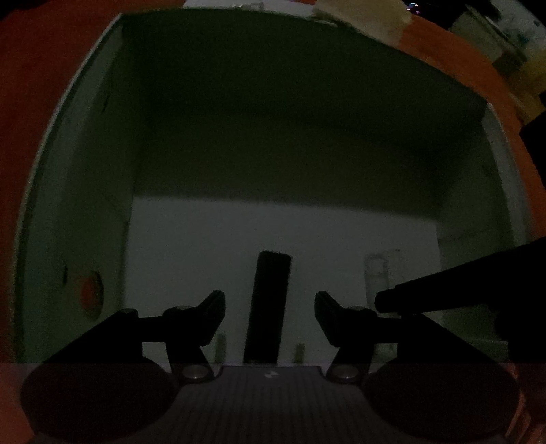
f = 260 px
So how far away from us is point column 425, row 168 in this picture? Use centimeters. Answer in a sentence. In this image, the depth of point column 425, row 168 is roughly 28.8 cm.
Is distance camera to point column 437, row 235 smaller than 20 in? yes
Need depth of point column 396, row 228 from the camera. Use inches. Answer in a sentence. Relative to the camera, point column 396, row 228 sits at a depth of 10.3 in.
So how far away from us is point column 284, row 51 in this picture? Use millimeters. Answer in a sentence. Point column 284, row 51 lies at roughly 170 mm from the camera.
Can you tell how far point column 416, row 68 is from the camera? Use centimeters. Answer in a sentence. From where the picture was taken, point column 416, row 68 is about 16.3 cm away.
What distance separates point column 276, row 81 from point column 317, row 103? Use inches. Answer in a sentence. Taking depth into account, point column 276, row 81 and point column 317, row 103 are 2.0 in apart.
